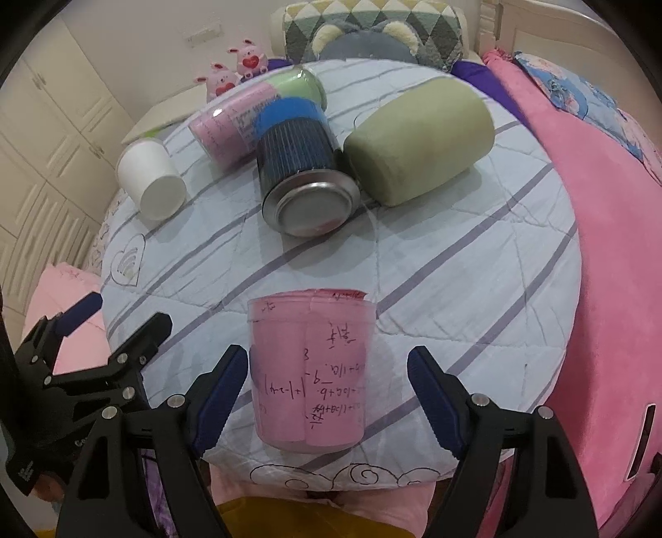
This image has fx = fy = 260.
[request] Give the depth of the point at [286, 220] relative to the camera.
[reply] Its depth is about 15.6 centimeters.
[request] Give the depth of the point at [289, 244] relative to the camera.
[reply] Its depth is about 18.5 centimeters.
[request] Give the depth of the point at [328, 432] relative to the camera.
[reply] Its depth is about 9.2 centimeters.
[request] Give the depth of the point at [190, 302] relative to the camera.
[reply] Its depth is about 18.1 centimeters.
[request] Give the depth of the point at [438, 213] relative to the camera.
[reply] Its depth is about 17.1 centimeters.
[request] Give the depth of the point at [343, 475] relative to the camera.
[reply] Its depth is about 12.2 centimeters.
